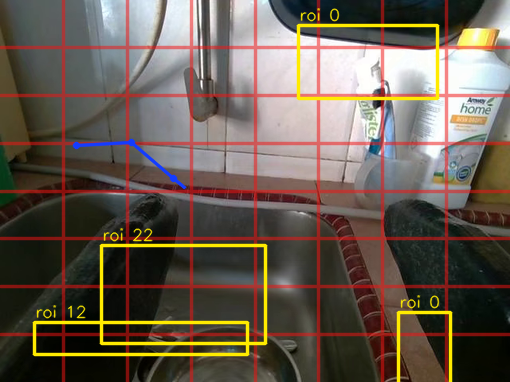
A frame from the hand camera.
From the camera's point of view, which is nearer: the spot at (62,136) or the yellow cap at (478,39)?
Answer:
yellow cap at (478,39)
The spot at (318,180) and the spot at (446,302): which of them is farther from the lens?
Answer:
spot at (318,180)
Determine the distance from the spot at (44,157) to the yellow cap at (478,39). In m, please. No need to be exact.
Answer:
0.66
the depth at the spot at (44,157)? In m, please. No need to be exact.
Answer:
0.54
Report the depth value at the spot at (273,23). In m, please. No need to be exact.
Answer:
0.45
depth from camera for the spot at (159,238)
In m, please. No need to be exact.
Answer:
0.08
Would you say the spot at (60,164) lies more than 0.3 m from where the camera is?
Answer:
yes
